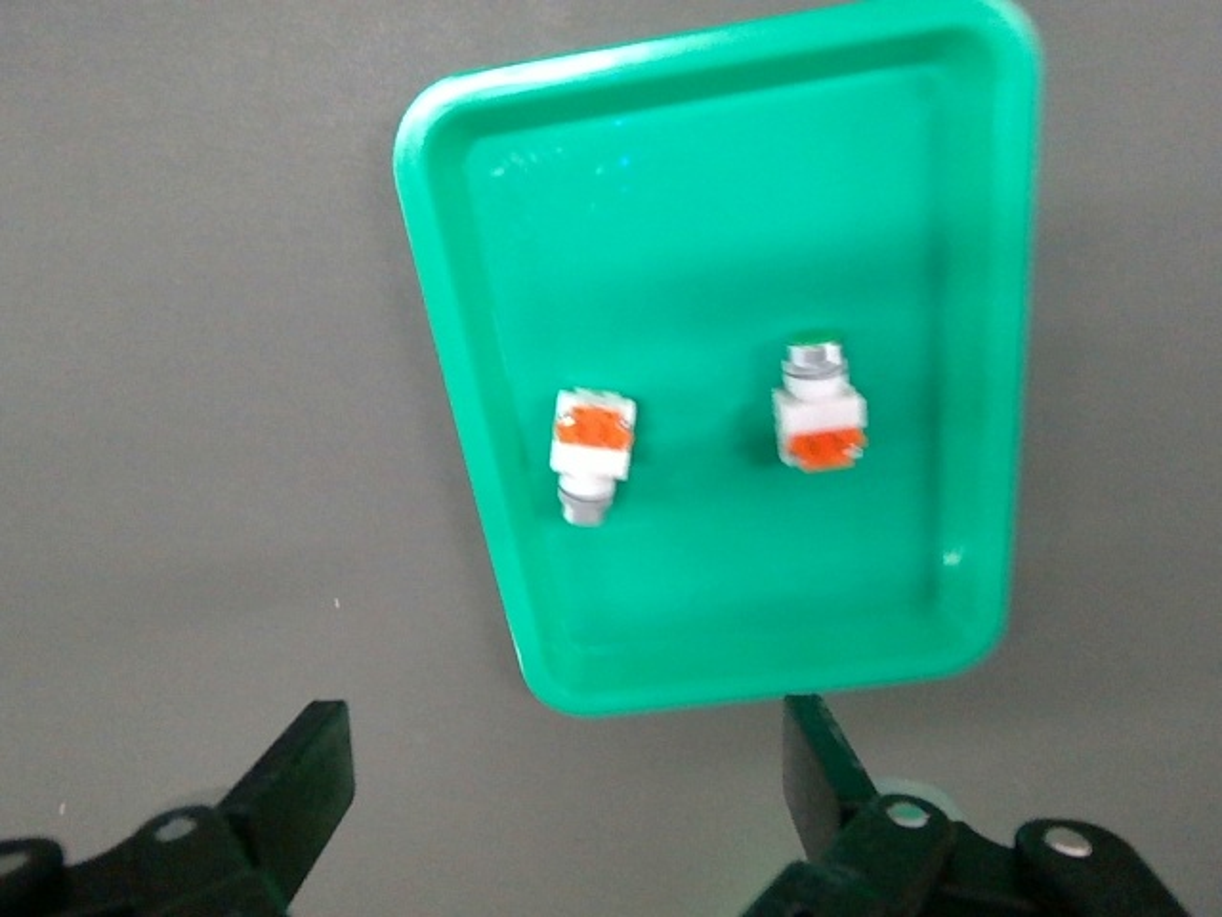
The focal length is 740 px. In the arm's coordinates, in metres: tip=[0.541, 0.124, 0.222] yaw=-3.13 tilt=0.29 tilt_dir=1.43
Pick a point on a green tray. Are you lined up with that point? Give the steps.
Green tray: pixel (634, 214)
Spot straight below the gripper: (612, 437)
Gap right in the picture ~ 0.012 m
Gap up in the picture ~ 0.100 m
Picture right, in the arm's axes = (cos(yaw), sin(yaw)) = (cos(-3.13), sin(-3.13)) = (-1.000, -0.012)
Picture up, in the arm's axes = (-sin(yaw), cos(yaw)) = (0.012, -1.000)
Move = gap right * picture right + gap up * picture up = 0.012 * (-1.000, -0.012) + 0.100 * (0.012, -1.000) = (-0.011, -0.100) m
Target = tip + move = (0.541, 0.124) + (-0.011, -0.100) = (0.530, 0.024) m
Length of the move = sqrt((-0.011)**2 + (-0.100)**2) = 0.101 m
Lined up (within 0.02 m)? 0.101 >= 0.02, so no
